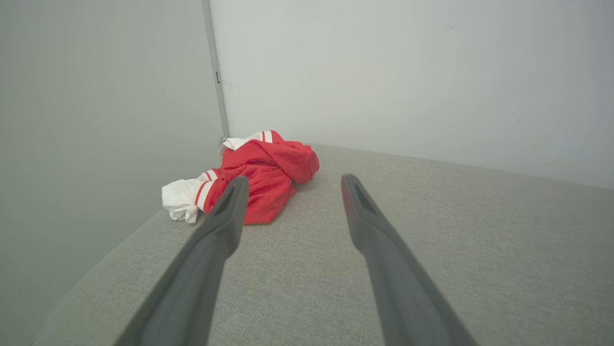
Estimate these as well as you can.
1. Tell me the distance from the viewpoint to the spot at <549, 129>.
Roughly 21.2 inches from the viewpoint.
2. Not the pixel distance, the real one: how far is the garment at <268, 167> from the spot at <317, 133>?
Close to 18.5 inches.
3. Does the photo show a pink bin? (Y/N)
N
